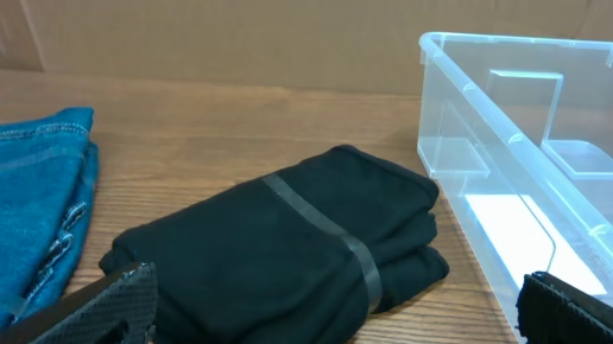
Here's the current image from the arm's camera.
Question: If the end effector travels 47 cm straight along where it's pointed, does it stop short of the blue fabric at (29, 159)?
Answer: No

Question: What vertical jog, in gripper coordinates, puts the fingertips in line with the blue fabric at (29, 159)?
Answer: 7.9 cm down

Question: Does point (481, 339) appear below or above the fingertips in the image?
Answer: Below

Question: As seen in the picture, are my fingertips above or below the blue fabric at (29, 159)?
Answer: Below

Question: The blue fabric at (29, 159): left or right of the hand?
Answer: Left

